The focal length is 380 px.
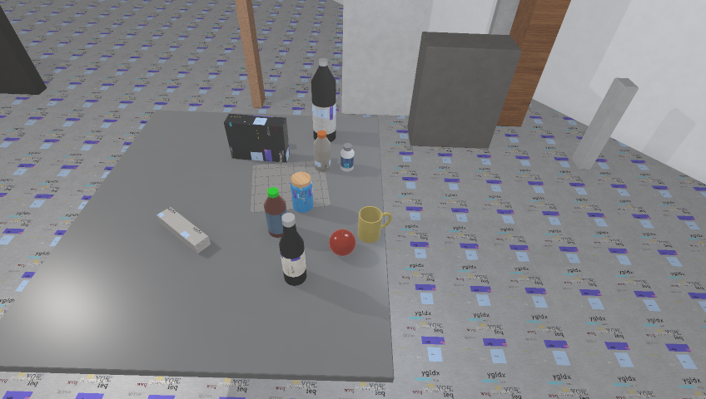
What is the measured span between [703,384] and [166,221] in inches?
80.31

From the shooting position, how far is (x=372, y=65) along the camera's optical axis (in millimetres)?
2550

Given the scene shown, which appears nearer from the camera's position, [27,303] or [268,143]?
[27,303]

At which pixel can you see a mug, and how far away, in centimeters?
(371,229), 107.7 centimeters

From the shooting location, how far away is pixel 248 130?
4.240 feet

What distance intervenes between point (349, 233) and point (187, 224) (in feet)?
1.543

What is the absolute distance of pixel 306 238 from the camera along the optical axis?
1.124 meters

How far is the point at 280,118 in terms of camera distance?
1.308m

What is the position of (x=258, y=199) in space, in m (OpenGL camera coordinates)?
(-0.306, -0.001, -1.234)

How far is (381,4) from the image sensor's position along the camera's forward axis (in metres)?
2.288

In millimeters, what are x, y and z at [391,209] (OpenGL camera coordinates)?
(214, -53, -2113)

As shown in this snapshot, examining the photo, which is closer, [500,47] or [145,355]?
[145,355]

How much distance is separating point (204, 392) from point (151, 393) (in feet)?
0.626

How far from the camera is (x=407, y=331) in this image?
5.231ft

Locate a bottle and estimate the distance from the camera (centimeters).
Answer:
(324,100), 134.9 centimeters

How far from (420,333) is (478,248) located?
0.578 meters

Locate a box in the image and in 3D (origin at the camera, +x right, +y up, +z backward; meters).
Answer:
[184, 229], at (-0.480, -0.087, -1.086)

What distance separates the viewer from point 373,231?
1.086 meters

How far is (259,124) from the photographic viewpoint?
1.278 metres

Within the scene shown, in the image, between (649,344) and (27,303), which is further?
(649,344)

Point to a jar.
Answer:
(301, 192)
